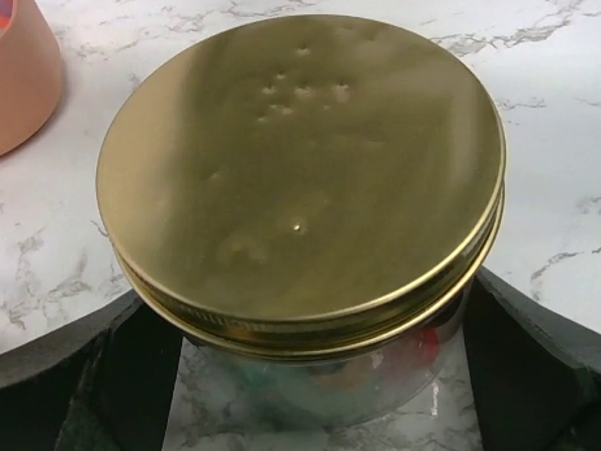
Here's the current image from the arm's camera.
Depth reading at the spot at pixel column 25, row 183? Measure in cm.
approximately 20.9 cm

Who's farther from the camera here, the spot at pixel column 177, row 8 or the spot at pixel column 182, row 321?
the spot at pixel column 177, row 8

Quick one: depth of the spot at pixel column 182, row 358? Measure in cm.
approximately 15.2 cm

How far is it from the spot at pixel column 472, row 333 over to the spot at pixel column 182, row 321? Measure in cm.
approximately 8.2 cm

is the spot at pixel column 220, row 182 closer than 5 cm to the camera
no

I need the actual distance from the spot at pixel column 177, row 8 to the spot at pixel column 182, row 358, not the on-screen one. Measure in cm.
approximately 20.2 cm

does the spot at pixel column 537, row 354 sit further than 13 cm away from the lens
no

